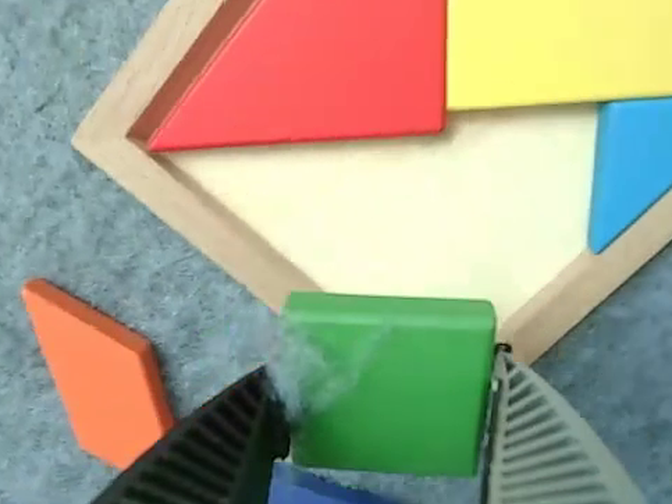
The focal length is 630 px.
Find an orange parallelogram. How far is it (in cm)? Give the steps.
Position in the image: (100, 369)
Opposite edges: (54, 383), (151, 344)
Size in pixels = √((151 − 54)² + (383 − 344)²) = 105 px
True size ≈ 2.8 cm
Depth = focal length × true size / size in pixels = 630 × 2.8 / 105 = 16.8 cm
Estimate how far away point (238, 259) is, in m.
0.155
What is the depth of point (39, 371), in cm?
17.6
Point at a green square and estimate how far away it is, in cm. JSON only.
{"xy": [391, 398], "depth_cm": 12.4}
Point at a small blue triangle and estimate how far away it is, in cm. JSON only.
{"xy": [649, 159], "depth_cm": 13.9}
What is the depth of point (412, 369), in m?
0.121
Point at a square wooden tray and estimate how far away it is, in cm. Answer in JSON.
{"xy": [189, 222], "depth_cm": 15.1}
